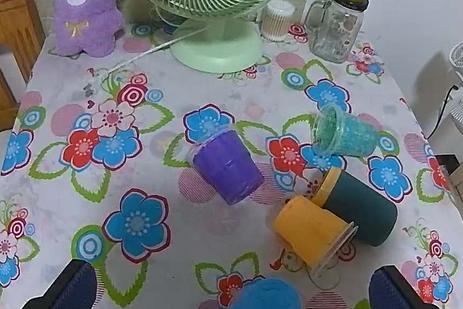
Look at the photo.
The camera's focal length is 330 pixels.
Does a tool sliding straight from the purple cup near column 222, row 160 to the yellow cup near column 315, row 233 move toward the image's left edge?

No

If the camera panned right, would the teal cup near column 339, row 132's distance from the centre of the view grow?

No

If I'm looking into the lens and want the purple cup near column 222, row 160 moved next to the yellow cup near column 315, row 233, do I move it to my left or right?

Left

